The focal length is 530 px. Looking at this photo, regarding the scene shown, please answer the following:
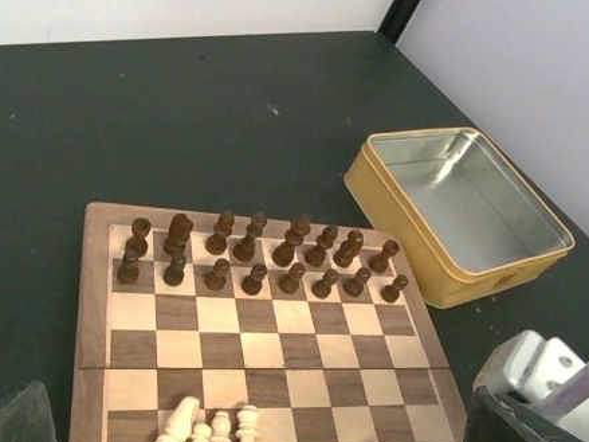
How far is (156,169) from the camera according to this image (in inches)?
19.34

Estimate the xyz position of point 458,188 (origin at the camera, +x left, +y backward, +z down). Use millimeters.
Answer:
(-198, -654, -39)

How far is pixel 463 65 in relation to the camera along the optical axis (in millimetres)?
832

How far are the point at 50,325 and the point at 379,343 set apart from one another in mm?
249

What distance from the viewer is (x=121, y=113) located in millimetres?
526

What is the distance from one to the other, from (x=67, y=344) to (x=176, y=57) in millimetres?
389

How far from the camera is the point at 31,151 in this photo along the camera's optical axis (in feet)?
1.486

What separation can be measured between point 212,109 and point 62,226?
23.2 cm

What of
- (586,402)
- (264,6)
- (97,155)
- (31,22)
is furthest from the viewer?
(264,6)

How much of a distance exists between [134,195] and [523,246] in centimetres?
43.3

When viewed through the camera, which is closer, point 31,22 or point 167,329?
point 167,329

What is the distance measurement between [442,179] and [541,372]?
436mm

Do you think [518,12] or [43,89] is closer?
[43,89]

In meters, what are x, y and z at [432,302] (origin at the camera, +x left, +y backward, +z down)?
(-0.130, -0.503, 0.077)

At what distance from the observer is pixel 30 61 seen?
1.734 ft

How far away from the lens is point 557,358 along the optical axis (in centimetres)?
25.3

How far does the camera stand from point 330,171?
584mm

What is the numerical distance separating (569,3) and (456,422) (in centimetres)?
57.1

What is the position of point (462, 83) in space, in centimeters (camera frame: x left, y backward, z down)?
(-25.8, -83.9, -21.1)

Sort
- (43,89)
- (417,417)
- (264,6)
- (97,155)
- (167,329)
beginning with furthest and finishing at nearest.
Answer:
(264,6) → (43,89) → (97,155) → (417,417) → (167,329)

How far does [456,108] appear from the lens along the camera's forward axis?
788 millimetres

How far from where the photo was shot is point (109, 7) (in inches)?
23.56
